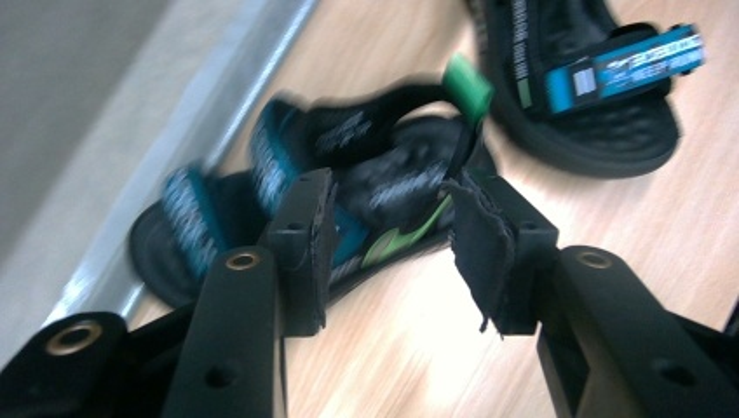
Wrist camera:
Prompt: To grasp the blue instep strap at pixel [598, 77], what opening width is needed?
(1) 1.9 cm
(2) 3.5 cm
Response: 1

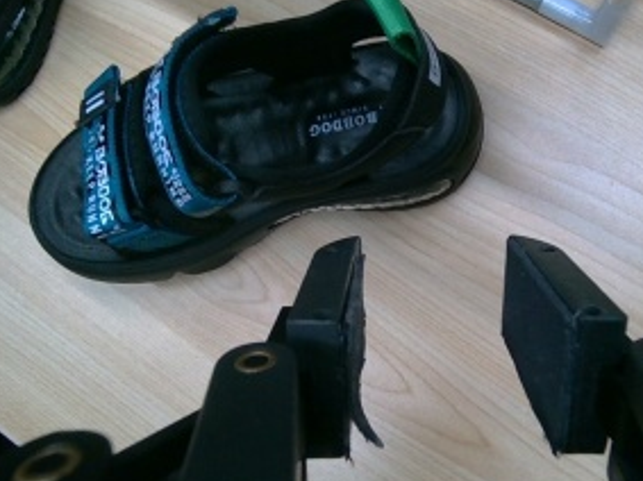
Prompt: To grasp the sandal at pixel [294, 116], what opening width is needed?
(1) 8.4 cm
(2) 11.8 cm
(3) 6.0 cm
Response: 1

